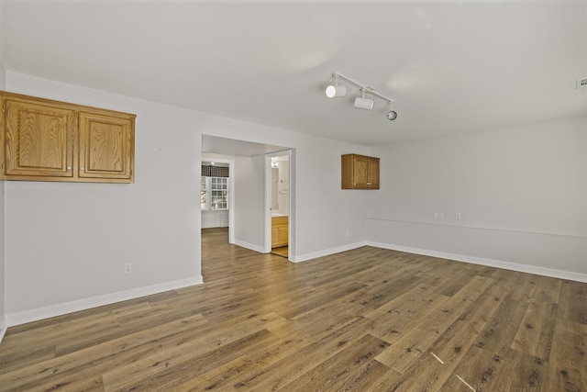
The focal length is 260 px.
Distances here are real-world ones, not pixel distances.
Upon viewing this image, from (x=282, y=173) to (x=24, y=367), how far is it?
5.75 metres

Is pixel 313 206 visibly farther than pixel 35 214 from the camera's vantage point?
Yes

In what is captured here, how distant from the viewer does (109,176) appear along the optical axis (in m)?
3.03

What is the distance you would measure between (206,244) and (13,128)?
468cm

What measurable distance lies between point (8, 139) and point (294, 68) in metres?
2.74

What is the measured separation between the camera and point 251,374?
1965 mm

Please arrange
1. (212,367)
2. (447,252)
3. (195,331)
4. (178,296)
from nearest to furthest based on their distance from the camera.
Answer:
(212,367), (195,331), (178,296), (447,252)

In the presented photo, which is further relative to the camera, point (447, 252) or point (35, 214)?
point (447, 252)

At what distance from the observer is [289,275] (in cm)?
429

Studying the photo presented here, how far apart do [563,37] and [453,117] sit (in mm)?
2123

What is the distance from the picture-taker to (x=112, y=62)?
241 cm

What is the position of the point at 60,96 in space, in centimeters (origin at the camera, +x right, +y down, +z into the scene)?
(-252, -107, 286)

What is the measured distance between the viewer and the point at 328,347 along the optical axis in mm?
2312

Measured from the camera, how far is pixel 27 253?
2715 millimetres

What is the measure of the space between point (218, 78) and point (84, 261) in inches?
100

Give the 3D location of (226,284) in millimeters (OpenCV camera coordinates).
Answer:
(-989, 1292, 3875)

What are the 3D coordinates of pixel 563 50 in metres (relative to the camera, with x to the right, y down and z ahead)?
(2.23, -1.21, 2.18)

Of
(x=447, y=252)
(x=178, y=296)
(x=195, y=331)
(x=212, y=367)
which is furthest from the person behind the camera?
(x=447, y=252)

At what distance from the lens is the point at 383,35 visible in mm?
1972

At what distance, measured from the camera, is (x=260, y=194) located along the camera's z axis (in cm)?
592

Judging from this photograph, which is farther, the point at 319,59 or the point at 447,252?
the point at 447,252

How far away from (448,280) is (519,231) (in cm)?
179

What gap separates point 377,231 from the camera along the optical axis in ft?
21.6
